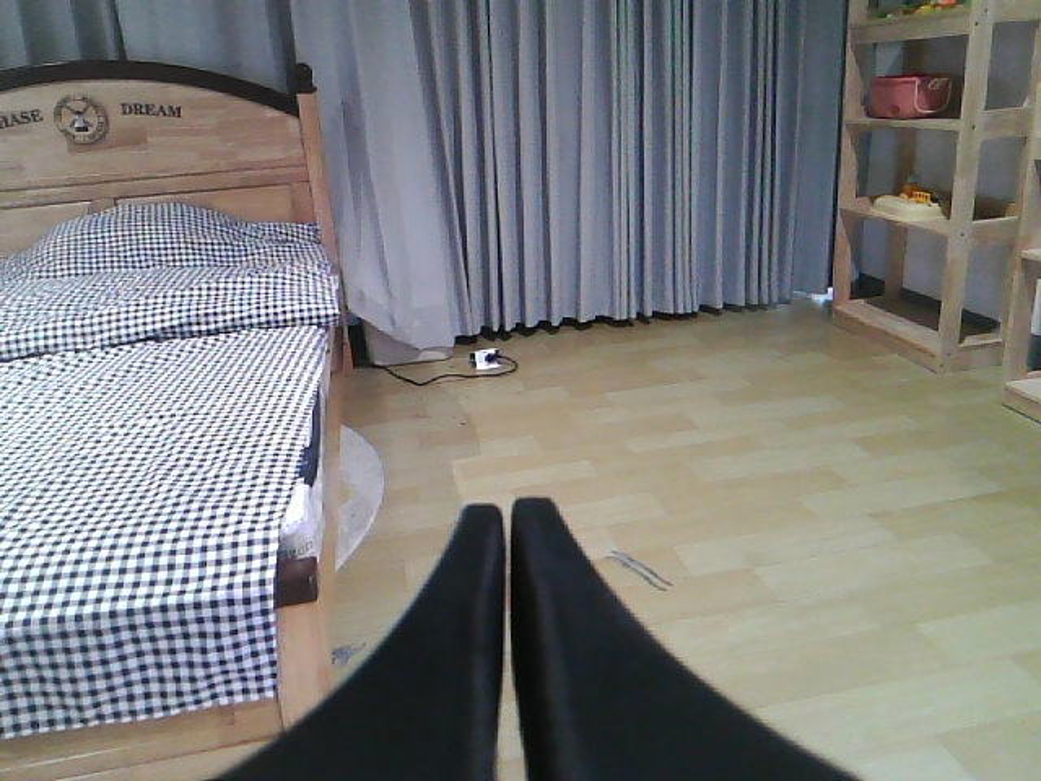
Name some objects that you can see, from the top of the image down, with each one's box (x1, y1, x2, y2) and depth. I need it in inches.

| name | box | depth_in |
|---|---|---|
| gray curtain | [0, 0, 844, 348] | 124.4 |
| wooden bed | [0, 62, 340, 779] | 105.5 |
| red bag | [869, 75, 953, 119] | 109.4 |
| wooden shelf | [846, 107, 1030, 138] | 98.2 |
| wooden shelf | [839, 199, 1018, 246] | 102.1 |
| wooden shelf | [833, 298, 1002, 373] | 113.7 |
| white power strip | [468, 348, 501, 371] | 122.5 |

